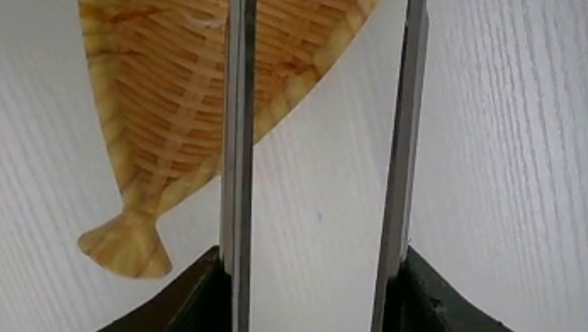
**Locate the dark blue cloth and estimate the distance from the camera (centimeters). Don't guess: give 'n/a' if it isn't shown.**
n/a

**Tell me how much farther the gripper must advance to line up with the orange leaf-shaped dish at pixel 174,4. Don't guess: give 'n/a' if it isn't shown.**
11.1 centimetres

